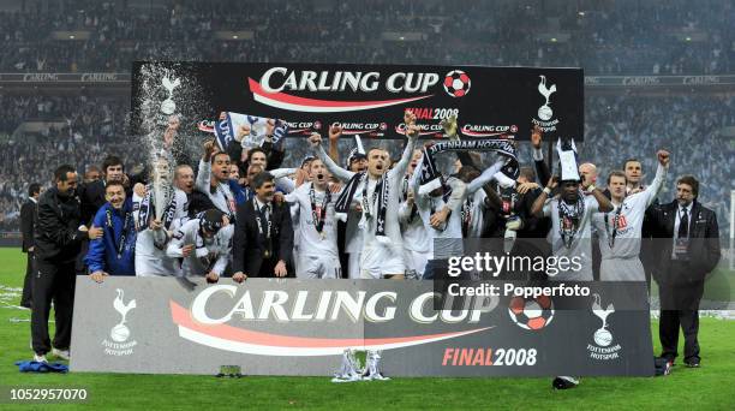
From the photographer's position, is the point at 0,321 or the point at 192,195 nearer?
the point at 192,195

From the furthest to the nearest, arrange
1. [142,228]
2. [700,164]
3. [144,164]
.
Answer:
1. [700,164]
2. [144,164]
3. [142,228]

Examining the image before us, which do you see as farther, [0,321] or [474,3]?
[474,3]

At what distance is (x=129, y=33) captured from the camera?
47.5 m

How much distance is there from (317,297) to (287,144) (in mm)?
31972

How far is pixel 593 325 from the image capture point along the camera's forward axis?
9.45m

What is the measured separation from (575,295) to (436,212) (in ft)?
5.28

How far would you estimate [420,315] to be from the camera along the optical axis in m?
9.46

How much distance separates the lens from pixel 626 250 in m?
10.4

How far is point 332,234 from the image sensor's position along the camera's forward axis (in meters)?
10.8

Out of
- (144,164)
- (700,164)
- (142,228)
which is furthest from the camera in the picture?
(700,164)

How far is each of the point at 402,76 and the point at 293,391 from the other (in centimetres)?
712

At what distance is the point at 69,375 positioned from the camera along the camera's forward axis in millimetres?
9680

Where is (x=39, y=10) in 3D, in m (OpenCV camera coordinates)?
(-14.43, -8.57, 48.28)

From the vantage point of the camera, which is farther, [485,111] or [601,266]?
[485,111]

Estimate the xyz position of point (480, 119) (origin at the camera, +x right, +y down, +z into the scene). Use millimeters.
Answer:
(1558, -1179, 15086)

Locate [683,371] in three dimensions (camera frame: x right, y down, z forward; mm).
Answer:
(3028, 1591, 10516)

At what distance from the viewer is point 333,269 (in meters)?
10.8

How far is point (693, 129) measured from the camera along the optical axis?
43906 mm

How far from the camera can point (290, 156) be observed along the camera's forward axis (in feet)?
136

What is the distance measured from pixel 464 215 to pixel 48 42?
39695mm

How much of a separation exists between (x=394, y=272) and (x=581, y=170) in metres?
2.46

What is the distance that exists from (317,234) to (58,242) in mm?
2464
